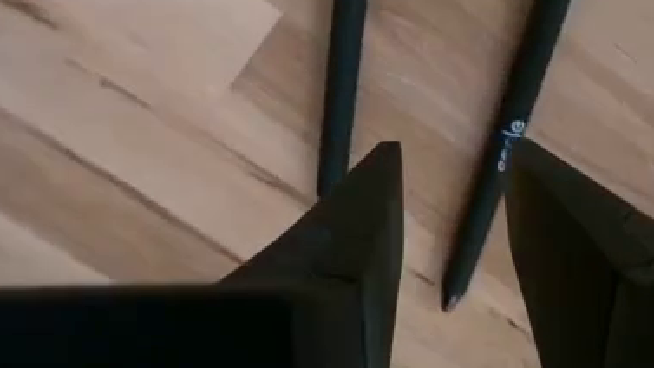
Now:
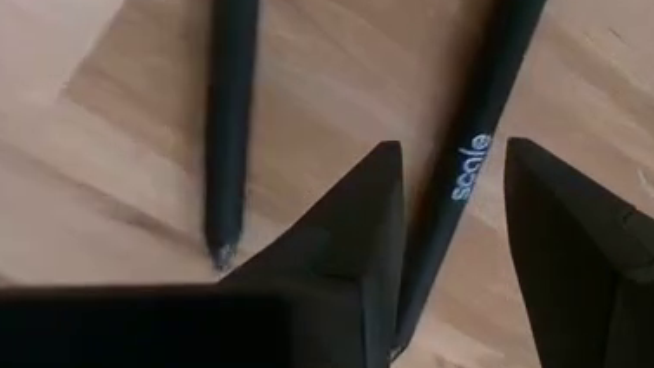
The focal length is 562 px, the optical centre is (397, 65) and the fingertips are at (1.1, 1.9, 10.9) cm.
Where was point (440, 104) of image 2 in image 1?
[488, 98]
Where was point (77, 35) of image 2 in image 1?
[242, 47]
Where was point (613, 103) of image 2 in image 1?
[623, 103]
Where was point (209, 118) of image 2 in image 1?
[326, 105]
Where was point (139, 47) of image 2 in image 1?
[282, 56]
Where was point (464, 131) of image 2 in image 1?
[505, 118]
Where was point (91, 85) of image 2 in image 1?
[248, 82]
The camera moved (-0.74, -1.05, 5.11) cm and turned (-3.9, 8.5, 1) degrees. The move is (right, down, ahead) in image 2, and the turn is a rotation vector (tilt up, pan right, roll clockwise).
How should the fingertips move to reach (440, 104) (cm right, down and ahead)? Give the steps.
Match in image 1: (488, 98)
Lens distortion: small
Corrected for the turn = (488, 98) rotated by (3.9, -8.5, -1) degrees = (404, 59)
Shift in y = 59 - 104 = -45 px
Pixels from centre = 59 - 65 = -6 px
Depth = (focal length · move down - pixels from centre · move ahead) / shift = (562 · (-1.05) - (-6) · 5.11) / (-45) = (-590.1 - (-30.66)) / (-45) = -559.44 / (-45) = 12.4 cm
Right of the camera = (x - centre x) · depth / focal length = (440 - 397) · 12.4 / 562 = 0.9 cm
Down from the camera = (y - centre y) · depth / focal length = (104 - 65) · 12.4 / 562 = 0.9 cm
From the fingertips = (right, down, depth) - fingertips = (0.9, 0.9, 12.4) - (1.1, 1.9, 10.9) = (-0.2, -1.0, 1.5) cm
Would the fingertips close on that exact spot? no
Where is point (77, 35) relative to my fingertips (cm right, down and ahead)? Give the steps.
Match in image 1: (242, 47)
Lens distortion: small
Corrected for the turn = (242, 47) rotated by (3.9, -8.5, -1) degrees = (146, 10)
Shift in x = 146 - 77 = 69 px
Pixels from centre = 146 - 397 = -251 px
Depth = (focal length · move right - pixels from centre · move ahead) / shift = (562 · (-0.74) - (-251) · 5.11) / 69 = (-415.88 - (-1282.61)) / 69 = 866.73 / 69 = 12.6 cm
Right of the camera = (x - centre x) · depth / focal length = (77 - 397) · 12.6 / 562 = -7.2 cm
Down from the camera = (y - centre y) · depth / focal length = (35 - 65) · 12.6 / 562 = -0.7 cm
From the fingertips = (right, down, depth) - fingertips = (-7.2, -0.7, 12.6) - (1.1, 1.9, 10.9) = (-8.3, -2.6, 1.7) cm
Would the fingertips close on that exact spot? no
